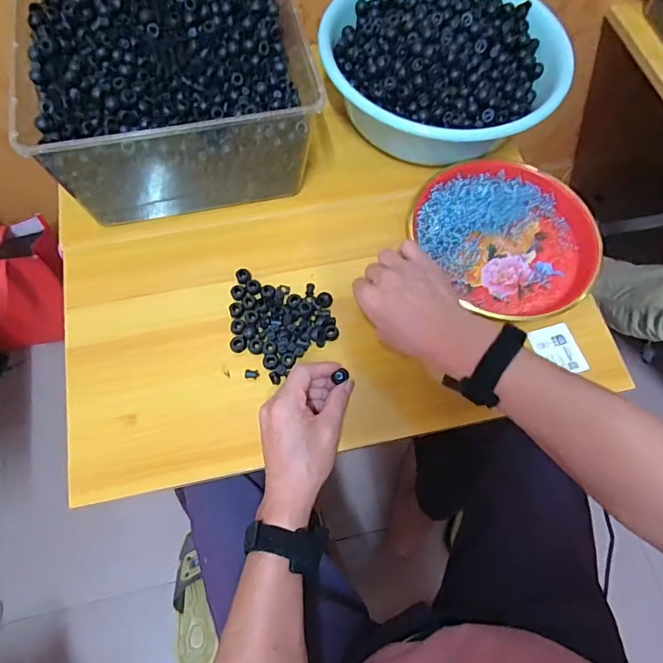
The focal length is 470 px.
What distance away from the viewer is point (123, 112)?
0.508 meters

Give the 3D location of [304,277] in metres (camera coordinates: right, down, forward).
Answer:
(-0.032, -0.062, 0.553)

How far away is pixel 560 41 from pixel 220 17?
0.406 meters

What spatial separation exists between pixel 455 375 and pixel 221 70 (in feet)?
1.470

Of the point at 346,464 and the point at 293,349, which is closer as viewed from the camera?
the point at 293,349

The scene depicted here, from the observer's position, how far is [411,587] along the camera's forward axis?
0.809 metres

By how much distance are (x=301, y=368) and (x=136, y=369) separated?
7.18 inches

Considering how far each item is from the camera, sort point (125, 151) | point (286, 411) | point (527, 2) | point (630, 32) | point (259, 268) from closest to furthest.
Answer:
point (286, 411) → point (125, 151) → point (259, 268) → point (527, 2) → point (630, 32)

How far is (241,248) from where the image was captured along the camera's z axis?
564 mm

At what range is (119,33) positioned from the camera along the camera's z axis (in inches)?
21.09

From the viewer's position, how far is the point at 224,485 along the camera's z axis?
51.3 centimetres

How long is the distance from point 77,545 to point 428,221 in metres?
0.858

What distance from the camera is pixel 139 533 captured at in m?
0.928

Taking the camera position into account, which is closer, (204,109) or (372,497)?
(204,109)

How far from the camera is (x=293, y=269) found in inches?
21.98

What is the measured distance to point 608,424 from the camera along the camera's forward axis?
14.30 inches

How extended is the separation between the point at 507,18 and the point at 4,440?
1089 millimetres

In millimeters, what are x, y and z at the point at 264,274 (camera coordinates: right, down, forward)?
(-79, -66, 551)

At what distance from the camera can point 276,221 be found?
0.590m

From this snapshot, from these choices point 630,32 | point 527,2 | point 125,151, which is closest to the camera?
point 125,151

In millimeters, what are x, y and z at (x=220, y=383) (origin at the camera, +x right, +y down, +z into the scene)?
(-120, 57, 501)

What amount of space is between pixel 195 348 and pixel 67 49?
0.345 meters

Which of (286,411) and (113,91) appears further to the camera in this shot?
(113,91)
